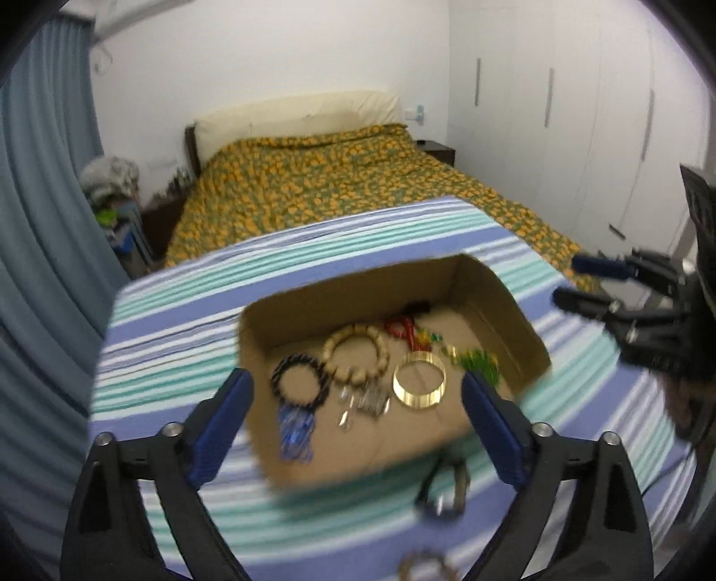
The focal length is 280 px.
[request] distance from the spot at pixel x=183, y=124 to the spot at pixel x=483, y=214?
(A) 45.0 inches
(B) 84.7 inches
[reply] B
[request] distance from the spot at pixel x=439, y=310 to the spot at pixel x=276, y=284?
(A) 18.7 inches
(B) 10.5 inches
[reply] B
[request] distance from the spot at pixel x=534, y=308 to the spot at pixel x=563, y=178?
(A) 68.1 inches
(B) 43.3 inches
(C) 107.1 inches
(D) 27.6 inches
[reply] A
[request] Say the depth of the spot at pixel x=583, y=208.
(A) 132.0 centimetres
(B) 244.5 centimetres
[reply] A
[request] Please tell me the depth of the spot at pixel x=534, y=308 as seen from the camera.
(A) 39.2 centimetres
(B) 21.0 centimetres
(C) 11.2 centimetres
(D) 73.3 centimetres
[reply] A
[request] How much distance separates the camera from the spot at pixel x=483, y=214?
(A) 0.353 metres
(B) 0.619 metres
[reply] B
